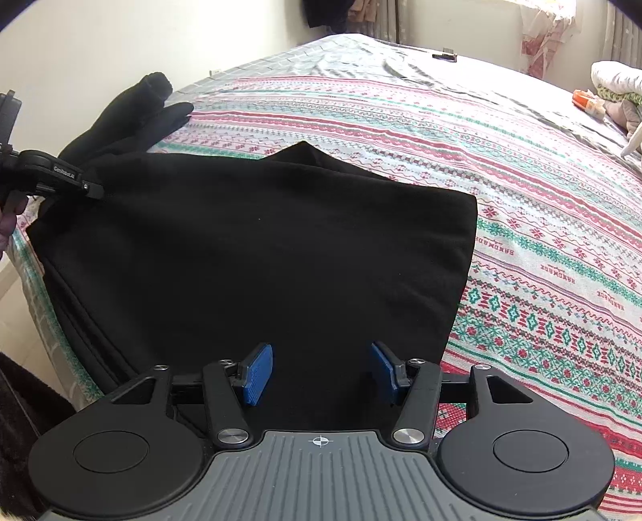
Say whether pixel (301, 390) sits closer to the lens than the bedspread at (542, 241) does. Answer in JSON.
=> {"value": true}
If I'm looking through this camera, how far away is pixel (100, 293) (cm)? Answer in JSON.
=> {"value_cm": 20.4}
Quick one: depth of the pants at (261, 260) (cm)? Answer in JSON.
=> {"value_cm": 18.6}
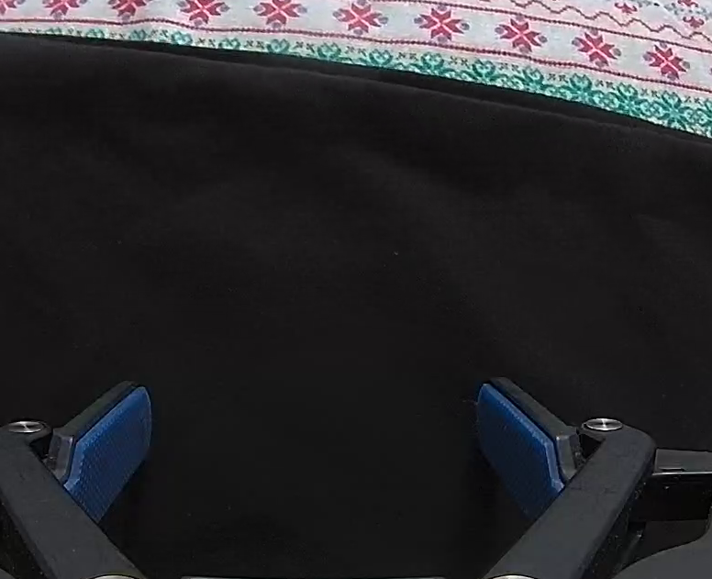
Say whether pixel (561, 159) sits closer to the lens than pixel (262, 474) does. Answer in JSON.
=> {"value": false}
If I'm looking through this camera, how far away is the black pants at (315, 256) (cm)? Answer in JSON.
=> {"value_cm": 17.2}
Quick one: depth of pixel (288, 326) (cm)? Answer in JSON.
=> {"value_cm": 16.4}
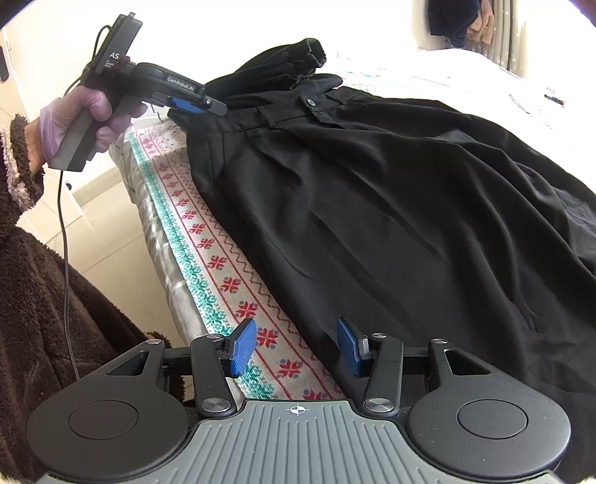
Say whether pixel (279, 195) sits closer to the lens than pixel (411, 104) does. Answer in JSON.
=> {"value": true}
If I'm looking through this camera, how far away is the bed at (223, 271) (cm)? Answer in JSON.
=> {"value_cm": 22.1}
Quick one: depth of pixel (351, 354) (cm)? Answer in JSON.
=> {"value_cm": 10.0}
